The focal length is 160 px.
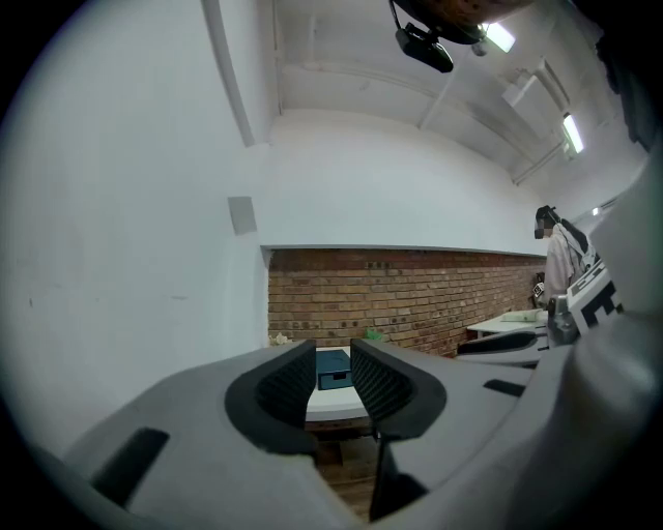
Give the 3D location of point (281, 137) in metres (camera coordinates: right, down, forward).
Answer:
(-0.460, -1.173, 1.161)

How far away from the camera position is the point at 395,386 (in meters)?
0.060

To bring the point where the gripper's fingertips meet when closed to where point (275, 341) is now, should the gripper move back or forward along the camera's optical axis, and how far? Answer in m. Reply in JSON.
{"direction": "forward", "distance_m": 0.718}

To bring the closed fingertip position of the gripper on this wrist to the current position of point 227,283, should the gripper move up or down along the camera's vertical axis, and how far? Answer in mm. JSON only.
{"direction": "down", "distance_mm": 50}

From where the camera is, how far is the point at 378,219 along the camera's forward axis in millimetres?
1049

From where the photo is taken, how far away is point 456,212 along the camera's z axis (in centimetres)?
117.0

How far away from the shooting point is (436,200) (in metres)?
1.168

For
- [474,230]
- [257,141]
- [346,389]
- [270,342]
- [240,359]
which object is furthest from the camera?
[474,230]

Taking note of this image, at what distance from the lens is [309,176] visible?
1075 millimetres

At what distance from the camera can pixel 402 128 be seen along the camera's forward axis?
1407mm

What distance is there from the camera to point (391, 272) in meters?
1.131

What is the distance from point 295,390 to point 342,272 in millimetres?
1018

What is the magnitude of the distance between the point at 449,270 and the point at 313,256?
3.860 feet

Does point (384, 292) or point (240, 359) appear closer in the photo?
point (240, 359)

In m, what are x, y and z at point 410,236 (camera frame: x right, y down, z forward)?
(0.574, -0.203, 1.050)

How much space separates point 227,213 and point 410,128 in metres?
2.198

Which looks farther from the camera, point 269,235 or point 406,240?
point 406,240

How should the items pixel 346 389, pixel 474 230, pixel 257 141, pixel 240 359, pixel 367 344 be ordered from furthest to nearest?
pixel 474 230 > pixel 257 141 > pixel 346 389 > pixel 367 344 > pixel 240 359

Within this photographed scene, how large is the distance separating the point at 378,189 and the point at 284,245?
821 mm

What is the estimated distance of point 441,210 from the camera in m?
1.147

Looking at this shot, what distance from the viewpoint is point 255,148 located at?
0.878m

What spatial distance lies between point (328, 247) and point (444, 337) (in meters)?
1.186

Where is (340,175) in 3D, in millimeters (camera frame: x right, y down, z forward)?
(69, -689, 1106)

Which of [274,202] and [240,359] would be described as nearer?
[240,359]

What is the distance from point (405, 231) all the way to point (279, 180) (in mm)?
998

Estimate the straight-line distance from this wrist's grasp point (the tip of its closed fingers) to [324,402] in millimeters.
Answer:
459

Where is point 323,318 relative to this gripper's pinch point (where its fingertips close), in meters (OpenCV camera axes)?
(-0.059, 0.307, 0.898)
